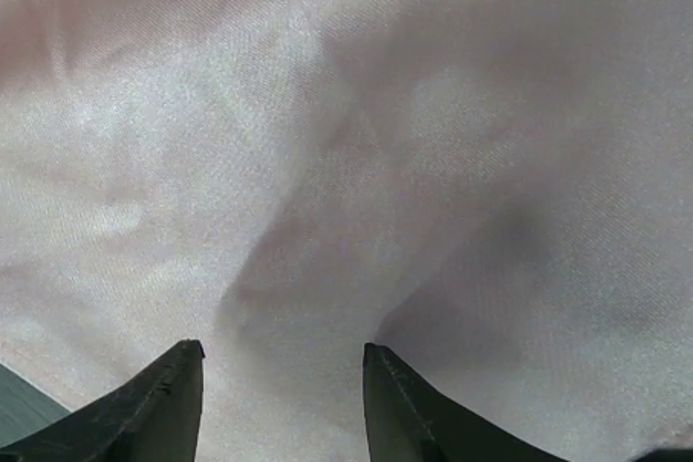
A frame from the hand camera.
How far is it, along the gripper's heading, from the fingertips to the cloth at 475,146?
Around 2.3 cm

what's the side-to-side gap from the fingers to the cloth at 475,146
Right by 4.2 cm

